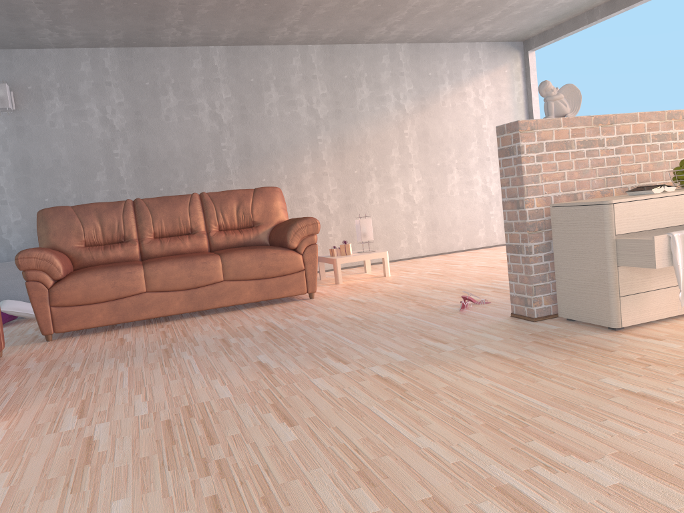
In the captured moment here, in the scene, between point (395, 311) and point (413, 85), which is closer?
point (395, 311)

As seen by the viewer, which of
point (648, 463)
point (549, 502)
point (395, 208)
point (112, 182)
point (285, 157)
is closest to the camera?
point (549, 502)

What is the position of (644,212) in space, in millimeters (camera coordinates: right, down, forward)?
(1414, -207, 2765)

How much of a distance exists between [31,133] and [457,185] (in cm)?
456

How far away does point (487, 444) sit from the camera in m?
1.70

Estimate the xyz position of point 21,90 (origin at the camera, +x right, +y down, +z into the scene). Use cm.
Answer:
(-298, -154, 550)

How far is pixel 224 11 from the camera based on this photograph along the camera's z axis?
5.06 meters

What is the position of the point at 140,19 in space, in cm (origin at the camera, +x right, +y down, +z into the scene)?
(-172, -202, 505)

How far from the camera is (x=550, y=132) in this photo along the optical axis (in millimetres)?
3115

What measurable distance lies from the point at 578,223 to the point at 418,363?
3.50ft

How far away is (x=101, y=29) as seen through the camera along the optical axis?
520 centimetres

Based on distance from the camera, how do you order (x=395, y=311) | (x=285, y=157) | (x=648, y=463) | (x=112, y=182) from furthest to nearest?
(x=285, y=157), (x=112, y=182), (x=395, y=311), (x=648, y=463)

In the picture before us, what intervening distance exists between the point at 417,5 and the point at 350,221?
7.66 feet

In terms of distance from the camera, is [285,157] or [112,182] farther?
[285,157]

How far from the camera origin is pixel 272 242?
509 cm

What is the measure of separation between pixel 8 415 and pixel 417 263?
15.0ft

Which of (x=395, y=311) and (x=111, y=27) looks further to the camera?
(x=111, y=27)

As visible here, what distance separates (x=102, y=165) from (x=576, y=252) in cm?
458

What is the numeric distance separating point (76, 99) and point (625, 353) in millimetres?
5269

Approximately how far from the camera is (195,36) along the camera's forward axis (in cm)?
568

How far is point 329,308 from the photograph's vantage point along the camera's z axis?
4229mm

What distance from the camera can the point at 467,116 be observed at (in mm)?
7092

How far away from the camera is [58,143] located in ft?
18.5
